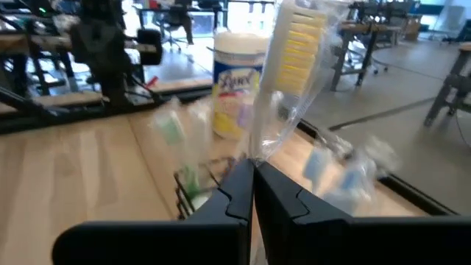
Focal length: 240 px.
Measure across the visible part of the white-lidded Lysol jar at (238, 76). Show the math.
Real span ≈ 20.4 cm
Opposite edges: (234, 138), (241, 33)
Span in the image = √((241 - 234)² + (138 - 33)²) = 105 px
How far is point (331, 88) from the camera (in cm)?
316.2
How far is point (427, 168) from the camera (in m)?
1.824
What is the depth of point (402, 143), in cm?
210.2
